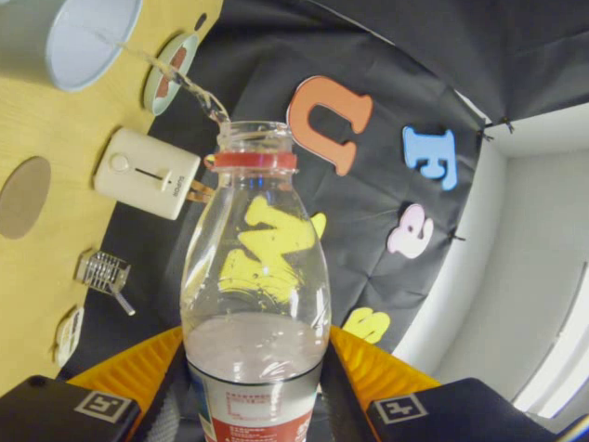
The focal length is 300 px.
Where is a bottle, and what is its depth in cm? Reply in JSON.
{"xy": [253, 278], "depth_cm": 9.7}
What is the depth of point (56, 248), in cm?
39.0
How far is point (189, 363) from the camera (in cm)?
10.4
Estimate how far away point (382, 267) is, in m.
1.13
